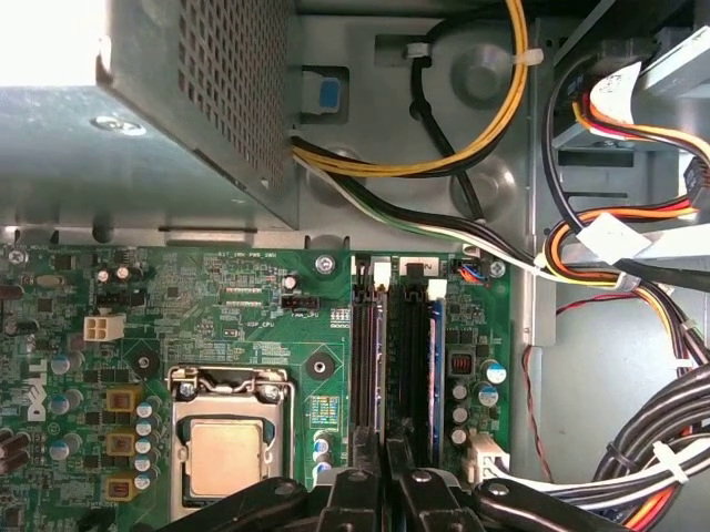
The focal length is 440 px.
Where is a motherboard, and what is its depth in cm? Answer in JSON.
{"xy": [173, 377], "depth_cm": 18.3}
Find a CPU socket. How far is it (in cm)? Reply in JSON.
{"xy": [233, 426], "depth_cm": 18.0}
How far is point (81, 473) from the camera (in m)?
0.185
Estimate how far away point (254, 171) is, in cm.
11.4
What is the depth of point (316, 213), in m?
0.197
